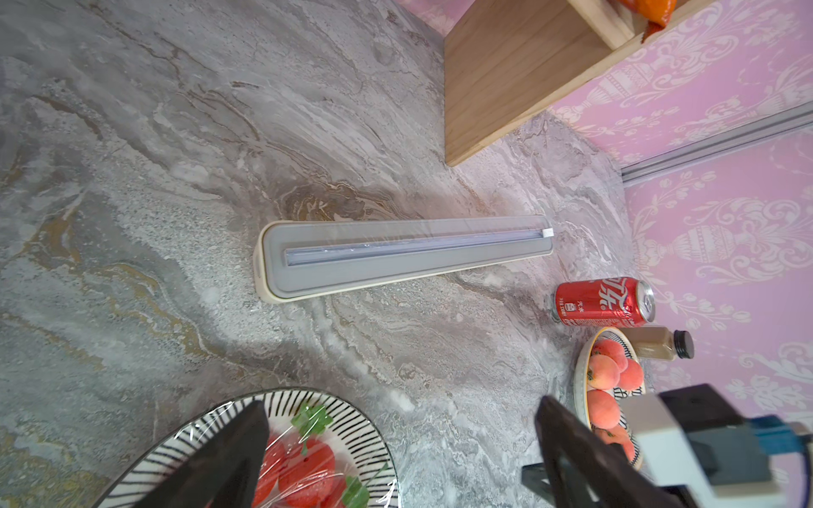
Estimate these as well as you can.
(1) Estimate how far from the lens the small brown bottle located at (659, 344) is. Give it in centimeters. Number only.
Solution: 48.8
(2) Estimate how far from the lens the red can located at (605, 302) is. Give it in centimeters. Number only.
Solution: 39.7
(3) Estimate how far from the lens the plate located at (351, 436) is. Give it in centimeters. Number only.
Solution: 23.5
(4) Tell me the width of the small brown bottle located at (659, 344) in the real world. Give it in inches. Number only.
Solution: 2.1
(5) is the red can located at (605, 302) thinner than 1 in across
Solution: No.
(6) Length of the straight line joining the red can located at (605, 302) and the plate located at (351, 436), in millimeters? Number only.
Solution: 371
